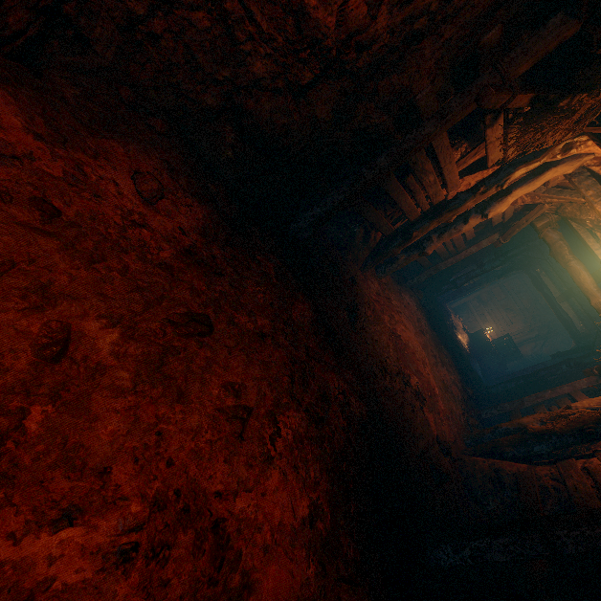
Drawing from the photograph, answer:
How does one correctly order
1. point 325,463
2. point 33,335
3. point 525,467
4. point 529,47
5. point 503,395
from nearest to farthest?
1. point 33,335
2. point 325,463
3. point 529,47
4. point 525,467
5. point 503,395

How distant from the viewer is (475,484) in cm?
468

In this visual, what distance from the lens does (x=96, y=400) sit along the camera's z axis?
4.95 feet

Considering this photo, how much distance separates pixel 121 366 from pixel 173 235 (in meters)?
1.19

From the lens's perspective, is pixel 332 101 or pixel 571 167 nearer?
pixel 332 101

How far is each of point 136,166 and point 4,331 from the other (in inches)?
65.8

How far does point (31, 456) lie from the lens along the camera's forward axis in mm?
1228

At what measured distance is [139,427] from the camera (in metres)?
1.59

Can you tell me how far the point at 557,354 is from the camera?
12298 millimetres

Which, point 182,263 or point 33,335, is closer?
point 33,335

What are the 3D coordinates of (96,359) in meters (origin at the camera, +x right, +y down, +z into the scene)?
(-1.07, 0.31, 1.60)

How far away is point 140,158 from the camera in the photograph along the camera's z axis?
2.55 metres

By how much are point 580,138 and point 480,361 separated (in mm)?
13202

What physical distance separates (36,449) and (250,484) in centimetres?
106

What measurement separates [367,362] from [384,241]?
3026 mm

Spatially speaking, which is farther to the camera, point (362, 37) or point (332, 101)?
point (332, 101)

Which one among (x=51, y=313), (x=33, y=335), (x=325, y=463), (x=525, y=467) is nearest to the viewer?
(x=33, y=335)

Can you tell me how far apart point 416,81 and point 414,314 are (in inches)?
242

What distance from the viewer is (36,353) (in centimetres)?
141

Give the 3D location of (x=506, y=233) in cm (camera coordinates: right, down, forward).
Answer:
(556, -182, 828)

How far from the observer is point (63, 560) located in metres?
1.15

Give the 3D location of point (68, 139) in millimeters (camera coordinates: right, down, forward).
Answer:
(-1568, -1088, 2060)

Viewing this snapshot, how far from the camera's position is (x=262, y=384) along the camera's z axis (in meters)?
2.26
